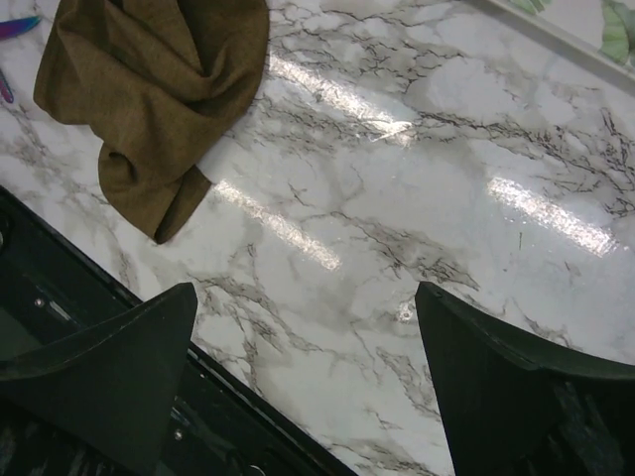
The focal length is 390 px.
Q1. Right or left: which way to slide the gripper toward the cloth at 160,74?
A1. left

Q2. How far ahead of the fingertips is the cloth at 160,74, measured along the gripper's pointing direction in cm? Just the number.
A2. 24.4

